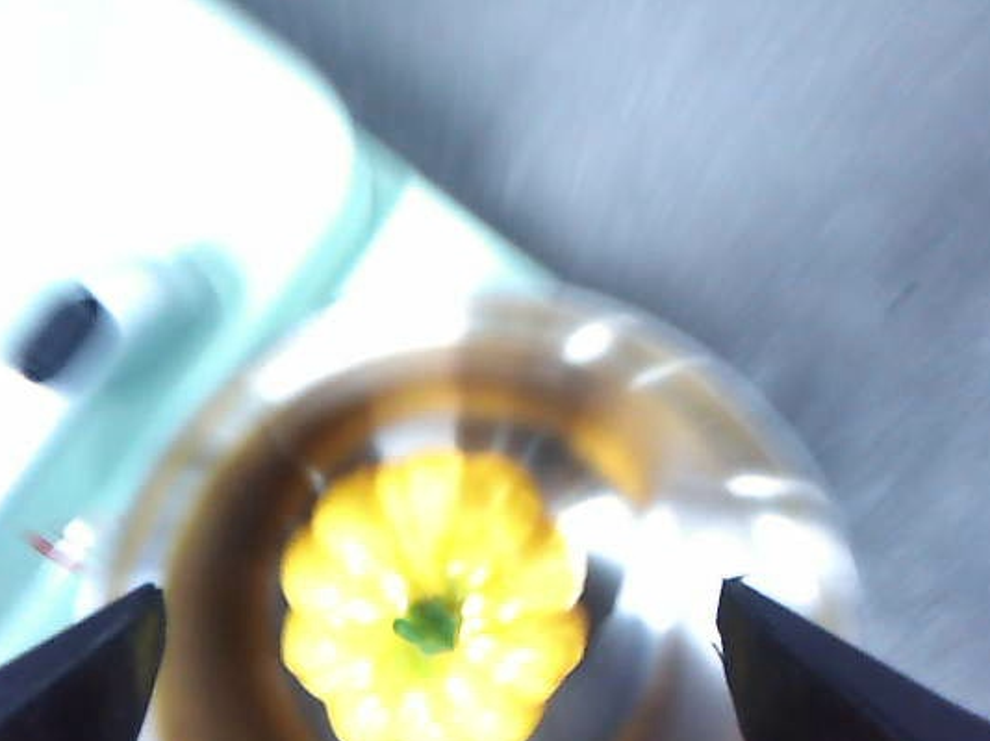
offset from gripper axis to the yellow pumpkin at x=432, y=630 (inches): left by 0.1 and down by 1.9
